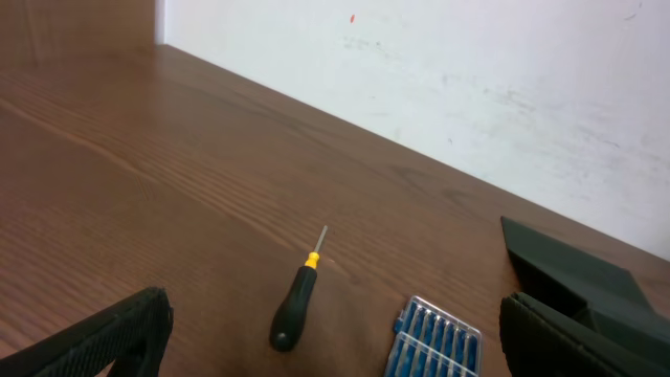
In the pointing direction, the distance still to close between the jaws and the screwdriver is 12 cm.
Looking through the wrist camera, the vertical separation between the gripper's forward line and the screwdriver is 13 cm down.
The side-to-side move that centers the gripper on the screwdriver is 3 cm left.
